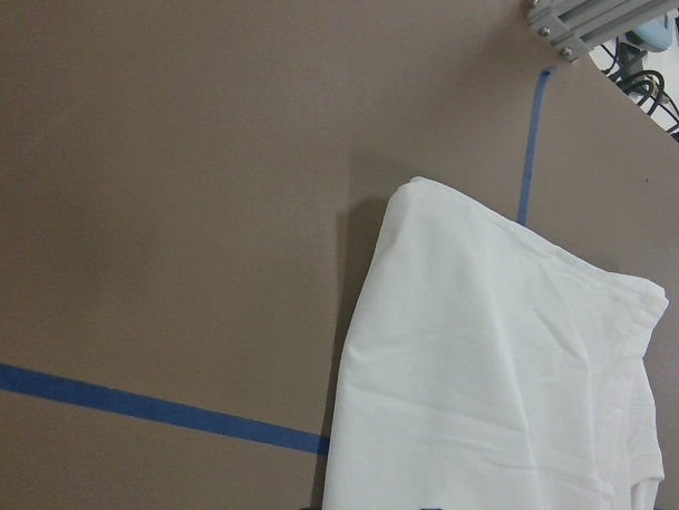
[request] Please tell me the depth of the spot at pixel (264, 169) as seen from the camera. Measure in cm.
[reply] 29.1 cm
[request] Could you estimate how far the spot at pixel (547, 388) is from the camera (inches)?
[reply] 15.7 in
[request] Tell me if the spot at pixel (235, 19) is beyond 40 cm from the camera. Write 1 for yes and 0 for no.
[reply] 0
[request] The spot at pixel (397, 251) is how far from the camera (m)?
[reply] 0.335 m
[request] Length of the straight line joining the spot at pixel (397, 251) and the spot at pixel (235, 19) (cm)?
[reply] 16.8 cm
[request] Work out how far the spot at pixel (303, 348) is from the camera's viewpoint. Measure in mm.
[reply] 288 mm
